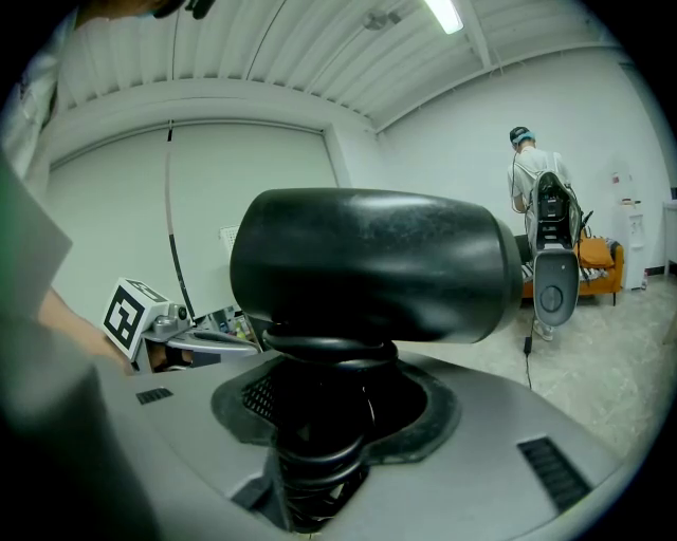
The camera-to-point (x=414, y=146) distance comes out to 6 feet.
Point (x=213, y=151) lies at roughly 3 feet from the camera.
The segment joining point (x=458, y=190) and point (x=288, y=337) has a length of 8 feet.
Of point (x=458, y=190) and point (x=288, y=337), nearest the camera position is point (x=288, y=337).
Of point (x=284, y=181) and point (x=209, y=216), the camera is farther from point (x=284, y=181).
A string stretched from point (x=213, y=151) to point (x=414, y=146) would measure 9 feet.
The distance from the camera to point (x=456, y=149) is 5 feet.
